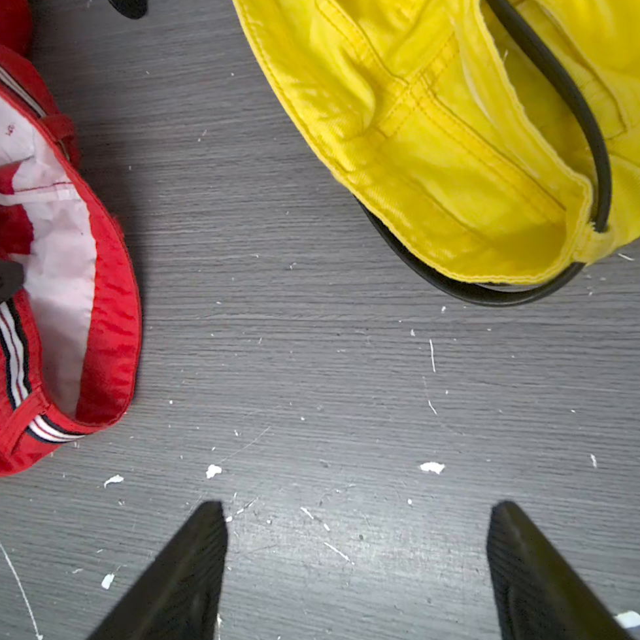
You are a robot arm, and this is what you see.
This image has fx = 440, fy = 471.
**To slide the black belt located at x=556, y=72 away from the centre of the photo, which side of it should I push, right or left?**
Left

**If the black belt located at x=556, y=72 were slid straight up to the top edge of the photo, would it still be in the left half?**
No

